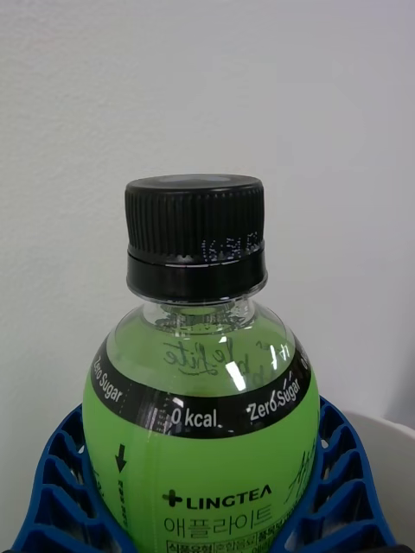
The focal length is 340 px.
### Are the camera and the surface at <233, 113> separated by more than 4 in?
yes

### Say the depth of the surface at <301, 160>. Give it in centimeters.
29.7 cm

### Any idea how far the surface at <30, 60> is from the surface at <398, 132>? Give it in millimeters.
349 mm

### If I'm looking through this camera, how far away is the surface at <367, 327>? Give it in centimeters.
45.6 cm

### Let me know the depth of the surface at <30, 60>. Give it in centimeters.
16.1 cm

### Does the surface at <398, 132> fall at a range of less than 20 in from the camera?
yes

